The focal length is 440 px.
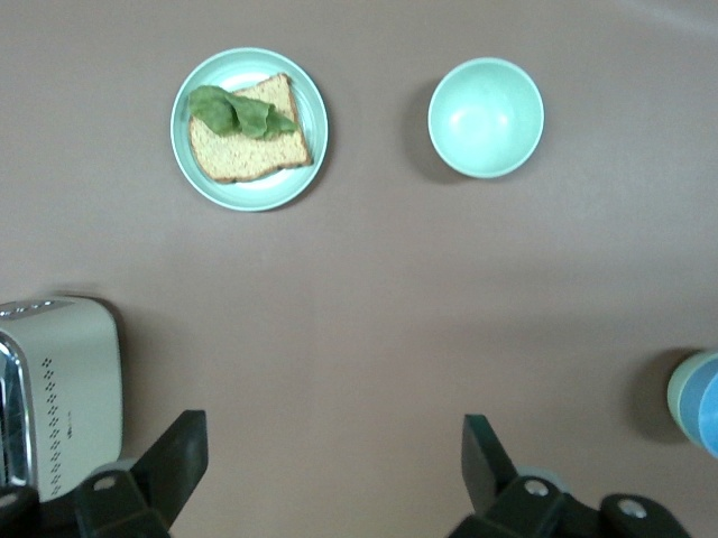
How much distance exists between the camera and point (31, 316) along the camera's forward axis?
0.474m

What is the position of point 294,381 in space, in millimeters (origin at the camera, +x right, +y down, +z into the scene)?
(-94, 149, 602)

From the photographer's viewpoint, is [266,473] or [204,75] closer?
[204,75]

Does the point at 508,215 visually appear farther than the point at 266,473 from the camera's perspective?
No

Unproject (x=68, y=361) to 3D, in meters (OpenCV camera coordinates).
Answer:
(-0.331, 0.099, 0.487)

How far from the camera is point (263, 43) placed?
551 millimetres

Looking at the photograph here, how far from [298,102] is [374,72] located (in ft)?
0.340

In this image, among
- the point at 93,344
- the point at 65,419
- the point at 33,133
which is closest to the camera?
the point at 65,419

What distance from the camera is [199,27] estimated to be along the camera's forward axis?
0.550 metres

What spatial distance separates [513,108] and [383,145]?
166 millimetres

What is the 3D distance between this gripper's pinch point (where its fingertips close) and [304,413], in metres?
0.468

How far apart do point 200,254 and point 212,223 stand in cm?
4.6

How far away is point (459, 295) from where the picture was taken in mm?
583

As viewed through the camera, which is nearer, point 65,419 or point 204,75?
point 65,419

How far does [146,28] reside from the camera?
1.809 feet

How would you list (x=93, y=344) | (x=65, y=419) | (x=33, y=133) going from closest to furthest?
(x=65, y=419) → (x=93, y=344) → (x=33, y=133)

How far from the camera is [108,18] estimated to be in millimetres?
551

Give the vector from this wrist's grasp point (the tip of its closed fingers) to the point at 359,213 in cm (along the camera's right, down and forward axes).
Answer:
(0.6, -14.2, 41.0)

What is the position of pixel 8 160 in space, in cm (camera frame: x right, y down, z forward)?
(-47.1, -15.0, 57.4)

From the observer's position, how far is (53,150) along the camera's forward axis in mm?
571

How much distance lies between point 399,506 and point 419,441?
10.3 cm

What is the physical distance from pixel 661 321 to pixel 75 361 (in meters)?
0.741

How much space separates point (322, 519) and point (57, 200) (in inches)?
22.72

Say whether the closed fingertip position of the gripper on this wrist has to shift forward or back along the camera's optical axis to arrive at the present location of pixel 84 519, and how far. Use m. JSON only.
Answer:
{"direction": "back", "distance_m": 0.073}

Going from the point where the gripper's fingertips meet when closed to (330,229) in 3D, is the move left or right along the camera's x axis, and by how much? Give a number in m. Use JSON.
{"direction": "left", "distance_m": 0.032}

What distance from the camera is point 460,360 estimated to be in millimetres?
594

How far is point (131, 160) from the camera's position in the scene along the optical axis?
0.571 metres
